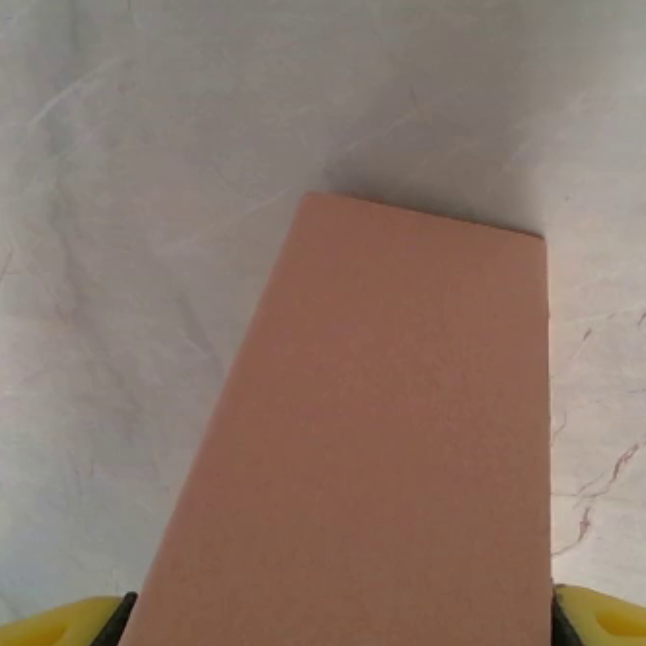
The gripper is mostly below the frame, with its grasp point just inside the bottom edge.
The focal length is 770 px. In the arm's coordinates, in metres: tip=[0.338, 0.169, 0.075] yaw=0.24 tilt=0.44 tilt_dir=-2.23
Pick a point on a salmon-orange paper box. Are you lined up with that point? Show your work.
Salmon-orange paper box: at (372, 454)
Spot straight below the gripper: (449, 305)
Gap right in the picture ≈ 0.001 m
Gap up in the picture ≈ 0.018 m (measured parallel to the ground, though from here the point appears below the landing spot)
Picture right, in the arm's axes = (cos(yaw), sin(yaw)) = (cos(0.24), sin(0.24)) = (0.971, 0.238)
Picture up, in the arm's axes = (-sin(yaw), cos(yaw)) = (-0.238, 0.971)
Move = gap right × picture right + gap up × picture up = 0.001 × (0.971, 0.238) + 0.018 × (-0.238, 0.971) = (-0.003, 0.018) m
New position = tip + move = (0.338, 0.169) + (-0.003, 0.018) = (0.335, 0.187) m
Distance to move = √((-0.003)² + 0.018²) = 0.018 m
Lined up (within 0.02 m)? 0.018 < 0.02, so yes
